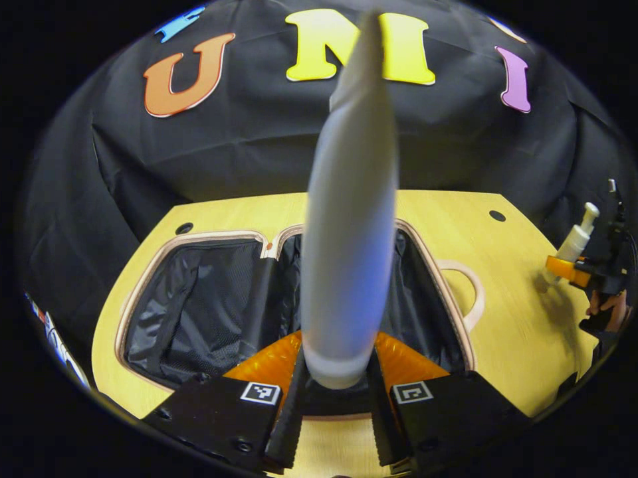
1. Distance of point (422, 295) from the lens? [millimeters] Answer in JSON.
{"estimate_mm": 236}
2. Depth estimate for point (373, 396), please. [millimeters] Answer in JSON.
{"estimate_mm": 60}
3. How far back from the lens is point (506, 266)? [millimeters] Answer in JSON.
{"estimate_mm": 296}
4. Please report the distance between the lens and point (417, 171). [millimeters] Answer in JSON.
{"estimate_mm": 485}
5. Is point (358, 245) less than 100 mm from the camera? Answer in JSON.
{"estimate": true}
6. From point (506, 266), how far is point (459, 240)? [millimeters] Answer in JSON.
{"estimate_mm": 124}
